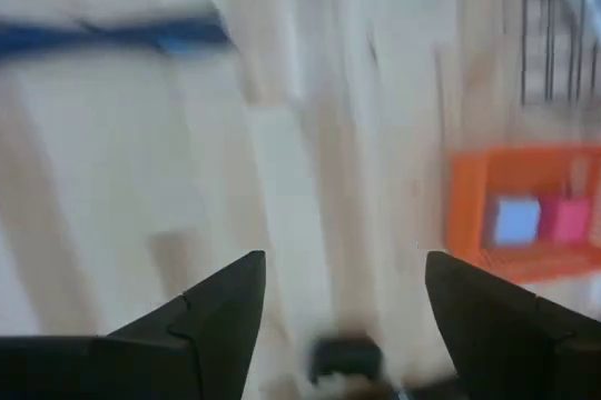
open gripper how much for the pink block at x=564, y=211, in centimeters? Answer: Around 4.4 centimeters, I'd say.
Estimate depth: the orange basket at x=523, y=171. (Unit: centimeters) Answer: Approximately 32.4 centimeters.
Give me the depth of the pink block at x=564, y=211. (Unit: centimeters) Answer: 31.3 centimeters from the camera.
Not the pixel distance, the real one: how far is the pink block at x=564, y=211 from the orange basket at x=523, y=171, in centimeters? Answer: The distance is about 4.8 centimeters.
